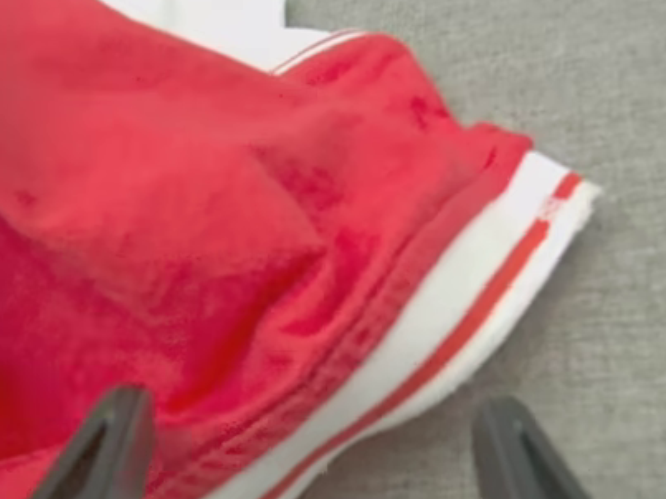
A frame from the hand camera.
Which sits further from the lens, the surface at (480, 190) or the surface at (526, 4)?
surface at (526, 4)
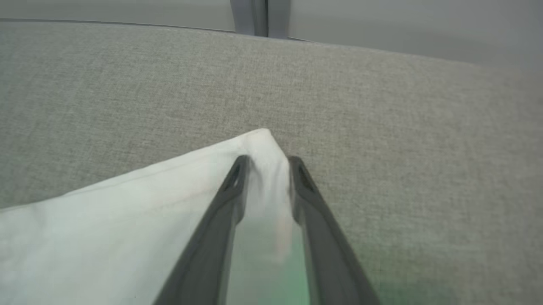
Which sits further from the lens, the white sleeve @ (127, 220) or the surface at (214, 243)?
white sleeve @ (127, 220)
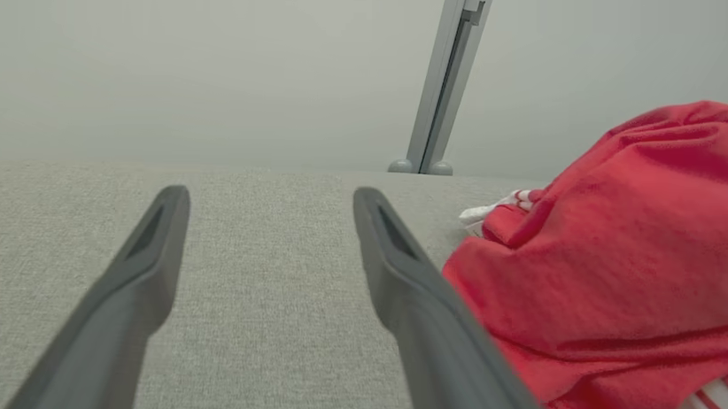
Which sits further from the lens, the garment @ (656, 263) or the surface at (526, 128)?
surface at (526, 128)
